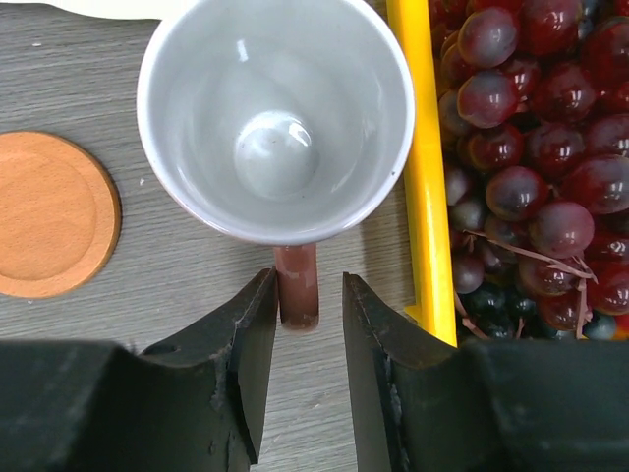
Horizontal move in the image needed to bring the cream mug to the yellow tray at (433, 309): right.
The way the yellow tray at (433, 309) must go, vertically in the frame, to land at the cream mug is up.
